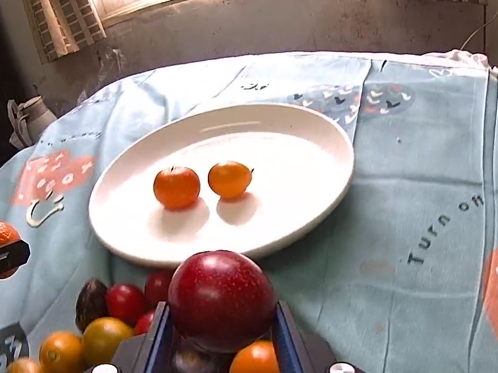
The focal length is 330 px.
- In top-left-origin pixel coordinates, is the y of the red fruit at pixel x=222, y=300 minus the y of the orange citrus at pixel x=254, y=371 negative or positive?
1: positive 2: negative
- 2
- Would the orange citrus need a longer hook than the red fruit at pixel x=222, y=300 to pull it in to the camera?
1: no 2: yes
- 2
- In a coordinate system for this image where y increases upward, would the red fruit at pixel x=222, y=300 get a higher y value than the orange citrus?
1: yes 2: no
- 1
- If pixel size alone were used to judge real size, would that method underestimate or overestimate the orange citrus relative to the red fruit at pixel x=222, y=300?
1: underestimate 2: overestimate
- 1
